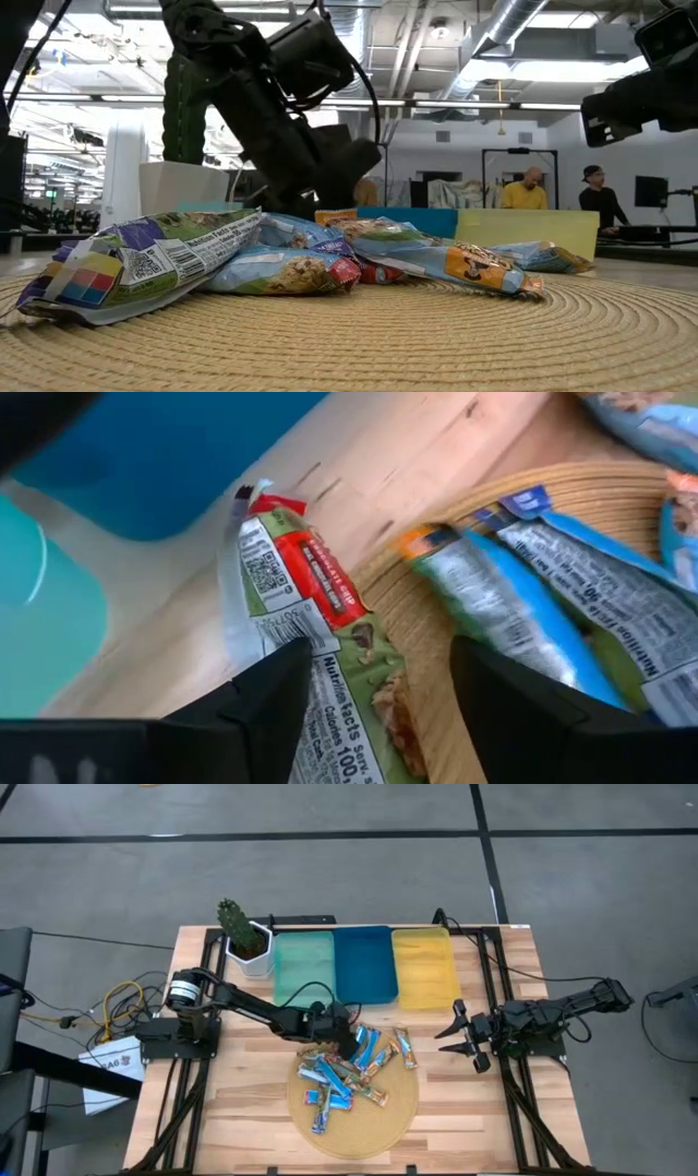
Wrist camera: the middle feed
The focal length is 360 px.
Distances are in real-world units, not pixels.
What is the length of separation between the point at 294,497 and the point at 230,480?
0.024m

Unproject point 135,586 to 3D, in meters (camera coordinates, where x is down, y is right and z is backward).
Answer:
(0.000, -0.073, -0.121)

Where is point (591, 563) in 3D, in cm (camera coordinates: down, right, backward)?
(-0.8, 7.8, -11.4)

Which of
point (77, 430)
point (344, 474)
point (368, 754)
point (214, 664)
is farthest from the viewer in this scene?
point (344, 474)

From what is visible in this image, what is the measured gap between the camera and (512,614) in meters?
0.106

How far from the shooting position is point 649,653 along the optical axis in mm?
109

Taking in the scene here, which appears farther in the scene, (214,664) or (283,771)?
(214,664)

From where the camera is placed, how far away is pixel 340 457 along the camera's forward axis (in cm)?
14.4

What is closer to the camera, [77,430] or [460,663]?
[77,430]

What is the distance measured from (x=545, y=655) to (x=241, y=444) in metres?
0.115

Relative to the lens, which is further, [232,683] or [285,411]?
[285,411]

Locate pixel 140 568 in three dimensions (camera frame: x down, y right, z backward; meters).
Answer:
(-0.007, -0.072, -0.123)

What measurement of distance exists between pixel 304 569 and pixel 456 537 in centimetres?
5.3

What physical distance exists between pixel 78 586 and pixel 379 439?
0.120 metres

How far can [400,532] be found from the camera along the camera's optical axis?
137 mm

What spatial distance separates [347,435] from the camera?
0.482 ft

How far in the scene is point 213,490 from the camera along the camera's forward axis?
0.123 metres

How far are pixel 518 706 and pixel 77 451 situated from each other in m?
0.098

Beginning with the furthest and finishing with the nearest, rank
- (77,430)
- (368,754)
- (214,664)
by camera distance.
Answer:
(214,664) → (368,754) → (77,430)

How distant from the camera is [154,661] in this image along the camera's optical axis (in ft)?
0.379

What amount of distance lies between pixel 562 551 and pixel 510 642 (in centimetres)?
3.8

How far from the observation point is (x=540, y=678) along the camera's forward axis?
2.98 inches

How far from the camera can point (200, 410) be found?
89 mm
